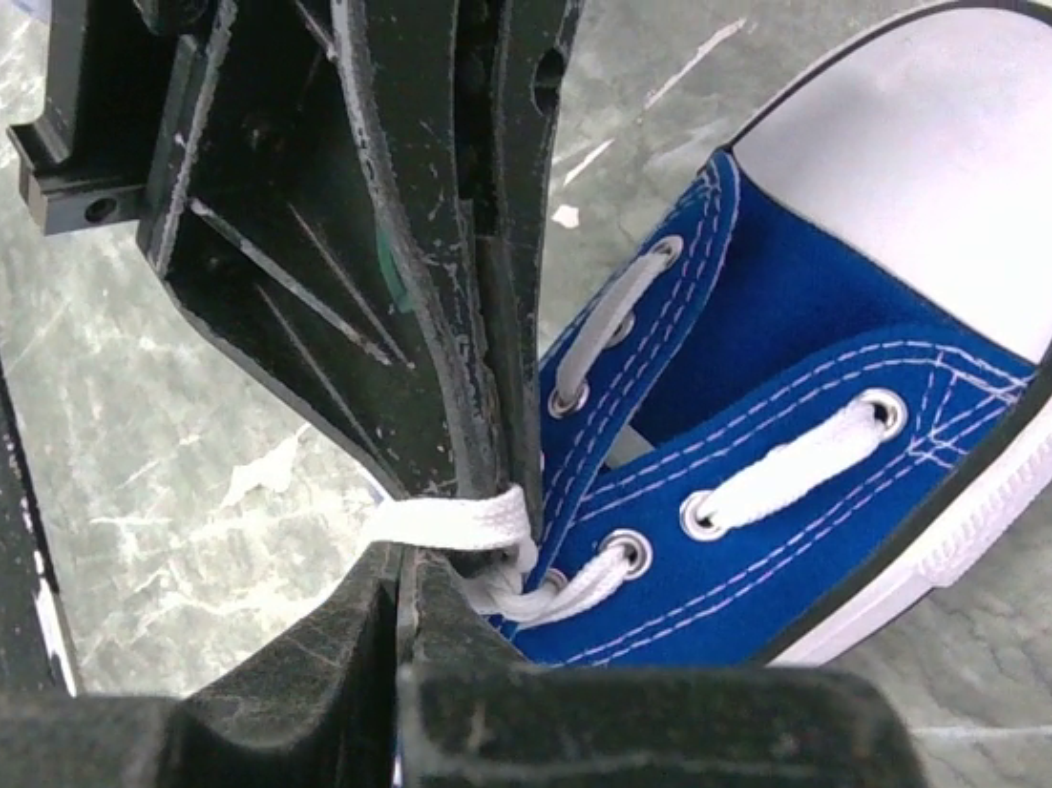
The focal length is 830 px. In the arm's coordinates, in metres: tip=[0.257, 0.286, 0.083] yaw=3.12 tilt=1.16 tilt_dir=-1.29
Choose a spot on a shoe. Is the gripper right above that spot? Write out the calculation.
Shoe: at (831, 376)
Spot straight below the gripper: (584, 576)
Error right in the picture ≈ 0.067 m
Error up in the picture ≈ 0.030 m
Picture right, in the arm's axes = (cos(yaw), sin(yaw)) = (cos(3.12), sin(3.12)) = (-1.000, 0.022)
Picture up, in the arm's axes = (-sin(yaw), cos(yaw)) = (-0.022, -1.000)
Move = error right · picture right + error up · picture up = 0.067 · (-1.000, 0.022) + 0.030 · (-0.022, -1.000) = (-0.068, -0.029) m
Goal = tip + move = (0.257, 0.286) + (-0.068, -0.029) = (0.189, 0.257) m
Distance to move = √((-0.068)² + (-0.029)²) = 0.074 m
Lined up (within 0.02 m)? 0.074 ≥ 0.02, so no
